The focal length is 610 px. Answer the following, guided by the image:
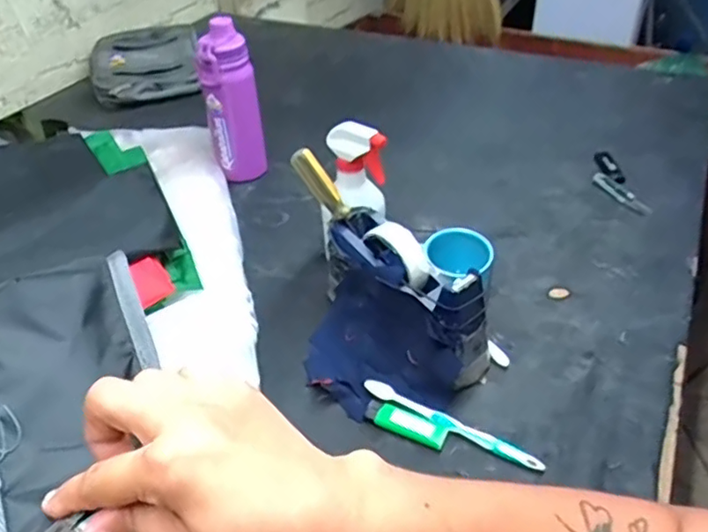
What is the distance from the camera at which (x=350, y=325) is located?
26.23 inches

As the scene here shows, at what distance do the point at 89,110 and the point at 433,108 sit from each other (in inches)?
26.30

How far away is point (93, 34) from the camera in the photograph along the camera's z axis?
4.321ft

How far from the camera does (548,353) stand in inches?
26.21

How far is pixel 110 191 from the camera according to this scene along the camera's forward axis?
684 millimetres

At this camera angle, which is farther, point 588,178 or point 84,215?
point 588,178

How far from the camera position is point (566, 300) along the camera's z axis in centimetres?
72.1

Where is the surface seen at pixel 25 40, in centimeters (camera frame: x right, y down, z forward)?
(-64.5, -44.1, 119.9)

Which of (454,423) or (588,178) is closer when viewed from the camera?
(454,423)

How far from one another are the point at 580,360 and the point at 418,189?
335mm

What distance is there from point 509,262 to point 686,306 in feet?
0.679

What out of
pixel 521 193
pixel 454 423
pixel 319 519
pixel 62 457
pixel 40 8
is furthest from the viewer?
pixel 40 8

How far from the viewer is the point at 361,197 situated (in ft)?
2.517

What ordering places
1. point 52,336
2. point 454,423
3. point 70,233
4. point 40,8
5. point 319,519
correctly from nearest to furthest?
point 319,519
point 52,336
point 454,423
point 70,233
point 40,8

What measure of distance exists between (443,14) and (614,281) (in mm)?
1485

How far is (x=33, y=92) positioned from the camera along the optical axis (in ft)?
4.064

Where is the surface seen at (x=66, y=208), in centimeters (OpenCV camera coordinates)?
(-31.3, -6.3, 66.5)

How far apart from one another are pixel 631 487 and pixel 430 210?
1.478 ft

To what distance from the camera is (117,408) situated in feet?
0.833

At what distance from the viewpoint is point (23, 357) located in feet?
1.074

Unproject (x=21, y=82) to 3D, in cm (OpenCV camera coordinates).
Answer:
(-66.0, -36.5, 121.4)

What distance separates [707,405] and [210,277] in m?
1.316

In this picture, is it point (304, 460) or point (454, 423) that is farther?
point (454, 423)
